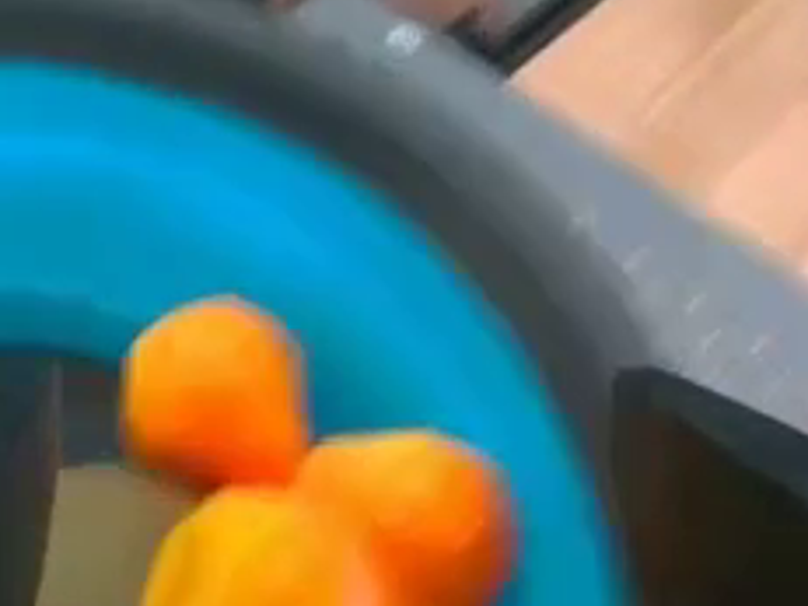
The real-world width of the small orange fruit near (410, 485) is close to 0.019 m.
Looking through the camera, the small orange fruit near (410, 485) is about 0.152 m away.
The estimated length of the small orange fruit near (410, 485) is 0.028 m.
